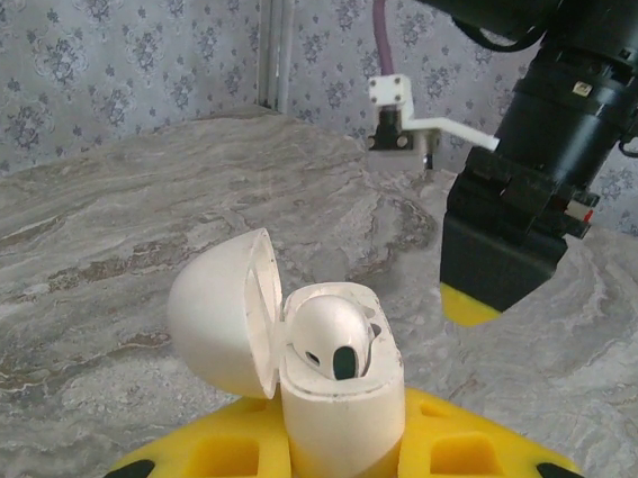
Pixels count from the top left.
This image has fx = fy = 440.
The camera is separated from the charging case @ <339, 396> by 6.3 centimeters.
In camera coordinates, the point at <553, 185> has a depth of 19.4 centimeters.
Out of the point at <131, 415> and the point at <190, 443>, closest to the camera is the point at <190, 443>.
